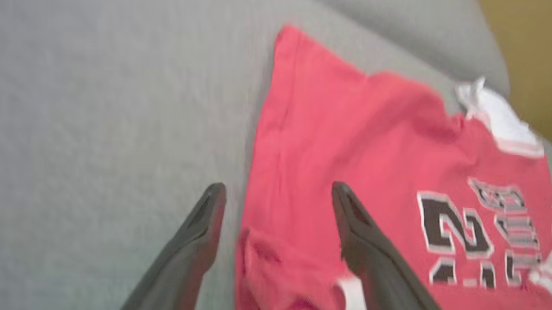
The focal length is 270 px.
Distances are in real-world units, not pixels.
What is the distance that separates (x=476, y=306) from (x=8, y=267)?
267mm

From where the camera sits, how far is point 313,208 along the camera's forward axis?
15.7 centimetres

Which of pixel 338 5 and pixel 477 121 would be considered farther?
pixel 338 5

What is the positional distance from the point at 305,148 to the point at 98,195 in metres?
0.112

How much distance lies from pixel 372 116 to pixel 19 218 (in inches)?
8.06

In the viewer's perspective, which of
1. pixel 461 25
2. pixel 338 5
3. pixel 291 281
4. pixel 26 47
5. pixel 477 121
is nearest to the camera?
pixel 291 281

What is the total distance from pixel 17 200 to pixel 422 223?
0.236 metres

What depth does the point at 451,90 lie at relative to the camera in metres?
0.339

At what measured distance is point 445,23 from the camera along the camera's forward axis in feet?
1.706

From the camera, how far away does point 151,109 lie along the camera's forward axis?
15.0 centimetres

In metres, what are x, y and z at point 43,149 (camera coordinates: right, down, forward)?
(-0.106, -0.003, 0.121)

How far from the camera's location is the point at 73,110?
5.28 inches

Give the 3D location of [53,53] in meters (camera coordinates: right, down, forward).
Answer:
(-0.119, -0.055, 0.144)

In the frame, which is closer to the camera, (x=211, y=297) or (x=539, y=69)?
(x=211, y=297)

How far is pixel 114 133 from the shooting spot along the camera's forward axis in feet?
0.449

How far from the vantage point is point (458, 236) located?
0.667 ft

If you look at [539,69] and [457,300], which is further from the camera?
[539,69]

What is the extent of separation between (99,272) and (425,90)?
25.2 centimetres

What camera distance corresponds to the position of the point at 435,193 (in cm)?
21.2

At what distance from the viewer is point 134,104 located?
0.148 metres

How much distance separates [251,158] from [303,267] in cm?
6.5

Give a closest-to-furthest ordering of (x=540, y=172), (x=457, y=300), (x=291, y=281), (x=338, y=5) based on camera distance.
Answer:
(x=291, y=281) → (x=457, y=300) → (x=540, y=172) → (x=338, y=5)

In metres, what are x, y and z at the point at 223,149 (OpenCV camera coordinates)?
(-0.030, -0.003, 0.157)
